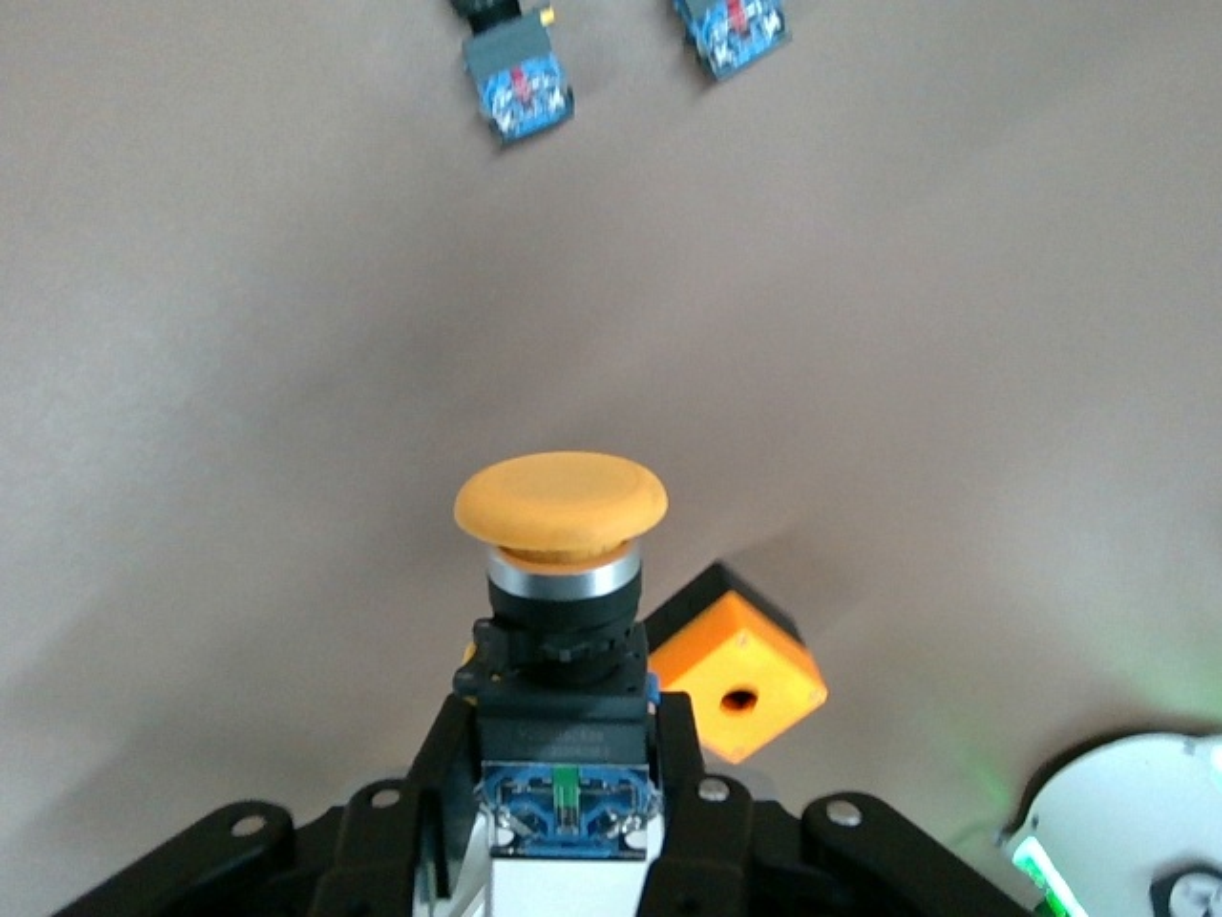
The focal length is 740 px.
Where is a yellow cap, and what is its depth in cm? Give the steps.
Position in the image: (548, 507)
Edge pixels: (455, 508), (665, 508)
Size in the image = 665 − 455 = 210 px
True size ≈ 3.8 cm
Distance from the camera = focal length × true size ÷ size in the image = 740 × 3.8 ÷ 210 = 13.4 cm
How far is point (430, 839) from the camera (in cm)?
11.9
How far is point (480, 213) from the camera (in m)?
0.33
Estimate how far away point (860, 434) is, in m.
0.41
